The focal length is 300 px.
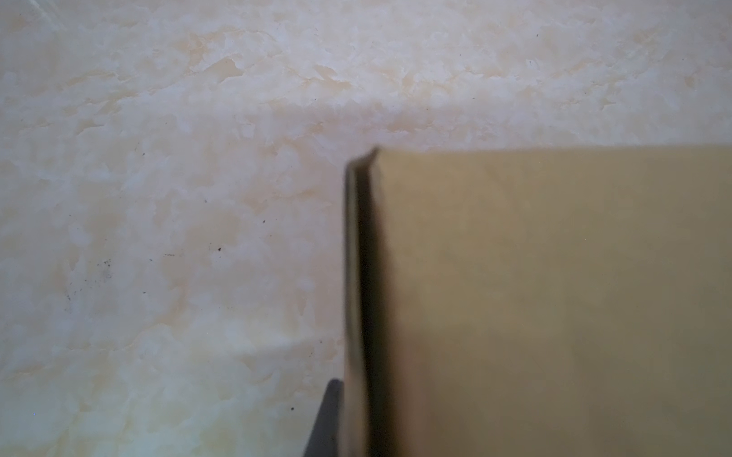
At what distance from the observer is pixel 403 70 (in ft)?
1.208

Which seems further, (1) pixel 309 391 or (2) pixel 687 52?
(2) pixel 687 52

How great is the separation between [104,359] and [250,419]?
13.0cm

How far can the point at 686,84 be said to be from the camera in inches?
16.85

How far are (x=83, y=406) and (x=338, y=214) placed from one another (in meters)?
0.255

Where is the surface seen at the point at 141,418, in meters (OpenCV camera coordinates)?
(-0.179, 0.141, 0.232)

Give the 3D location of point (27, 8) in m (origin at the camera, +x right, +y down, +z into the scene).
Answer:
(-0.387, -0.236, 0.319)

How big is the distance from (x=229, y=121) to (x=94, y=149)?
0.439 ft

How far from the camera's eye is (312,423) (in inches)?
9.86

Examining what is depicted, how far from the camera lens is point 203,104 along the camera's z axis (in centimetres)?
31.7

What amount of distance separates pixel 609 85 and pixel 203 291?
529 millimetres

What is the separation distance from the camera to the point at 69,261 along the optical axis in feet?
0.835

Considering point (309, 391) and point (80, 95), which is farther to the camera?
point (80, 95)

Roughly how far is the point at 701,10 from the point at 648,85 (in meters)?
0.188

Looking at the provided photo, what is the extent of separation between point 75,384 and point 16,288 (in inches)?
3.83

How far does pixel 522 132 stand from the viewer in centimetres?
36.6

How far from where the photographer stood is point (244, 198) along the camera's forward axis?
29.5 cm

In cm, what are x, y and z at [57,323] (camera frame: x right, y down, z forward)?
(-26.1, 7.5, 24.0)

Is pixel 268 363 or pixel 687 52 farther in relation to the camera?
pixel 687 52

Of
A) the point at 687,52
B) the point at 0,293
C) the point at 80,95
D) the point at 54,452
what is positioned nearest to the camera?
the point at 54,452

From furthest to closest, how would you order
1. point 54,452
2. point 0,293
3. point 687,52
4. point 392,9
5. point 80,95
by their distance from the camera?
point 687,52
point 392,9
point 80,95
point 0,293
point 54,452

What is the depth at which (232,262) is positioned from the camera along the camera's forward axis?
0.906ft

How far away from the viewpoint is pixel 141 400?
236 millimetres
